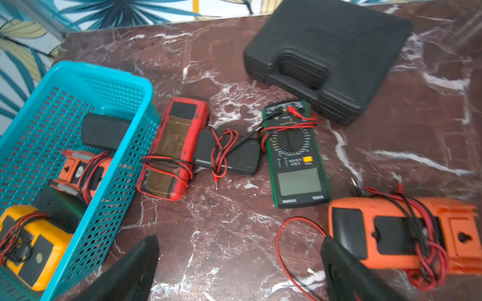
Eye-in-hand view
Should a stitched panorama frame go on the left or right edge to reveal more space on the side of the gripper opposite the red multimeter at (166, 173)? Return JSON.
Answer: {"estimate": "right"}
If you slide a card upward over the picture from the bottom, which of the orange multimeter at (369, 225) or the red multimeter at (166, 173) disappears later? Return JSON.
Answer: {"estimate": "the red multimeter"}
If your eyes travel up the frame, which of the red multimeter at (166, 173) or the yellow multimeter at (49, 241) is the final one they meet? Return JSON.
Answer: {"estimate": "the red multimeter"}
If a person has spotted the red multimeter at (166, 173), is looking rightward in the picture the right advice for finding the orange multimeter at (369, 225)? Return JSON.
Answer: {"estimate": "yes"}
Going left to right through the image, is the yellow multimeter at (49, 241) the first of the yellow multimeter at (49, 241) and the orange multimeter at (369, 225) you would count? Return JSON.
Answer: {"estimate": "yes"}
